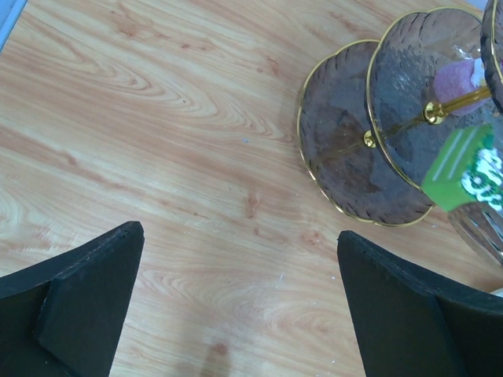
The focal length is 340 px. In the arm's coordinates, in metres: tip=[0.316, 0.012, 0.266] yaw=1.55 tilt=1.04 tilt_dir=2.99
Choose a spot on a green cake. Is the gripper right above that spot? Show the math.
Green cake: at (463, 181)
Going straight down, the gripper lands at: (192, 239)
Gap right in the image ≈ 0.171 m
Gap up in the image ≈ 0.043 m
Image right, in the arm's axes = (cos(yaw), sin(yaw)) = (cos(1.55), sin(1.55)) = (0.021, 1.000)
Image up, in the arm's axes = (-sin(yaw), cos(yaw)) = (-1.000, 0.021)
Move = gap right × image right + gap up × image up = 0.171 × (0.021, 1.000) + 0.043 × (-1.000, 0.021) = (-0.039, 0.172) m
Target = tip + move = (0.316, 0.012) + (-0.039, 0.172) = (0.277, 0.184) m
Length of the move = √((-0.039)² + 0.172²) = 0.176 m
Lined up (within 0.02 m)? 0.176 ≥ 0.02, so no
